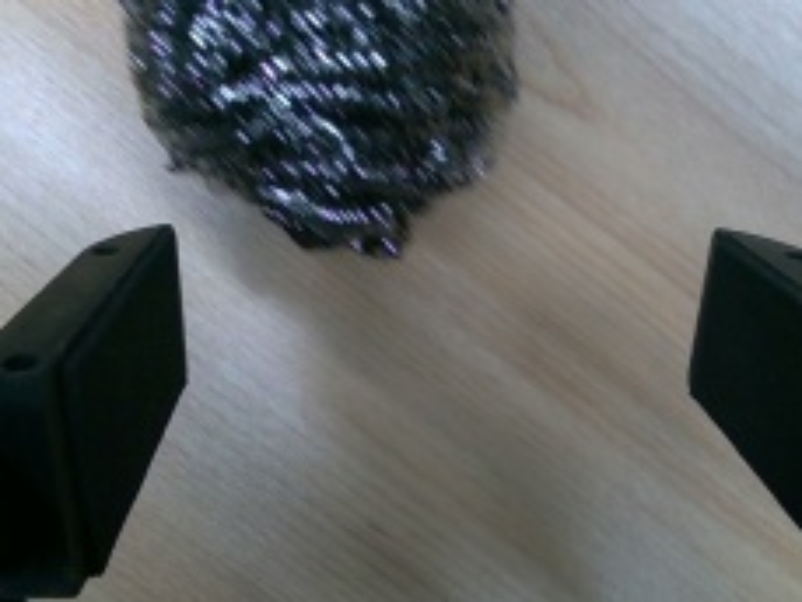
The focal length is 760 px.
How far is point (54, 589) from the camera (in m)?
0.069
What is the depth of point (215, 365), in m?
0.136
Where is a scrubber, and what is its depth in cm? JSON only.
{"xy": [320, 22], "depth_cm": 8.2}
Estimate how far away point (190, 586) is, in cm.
14.1
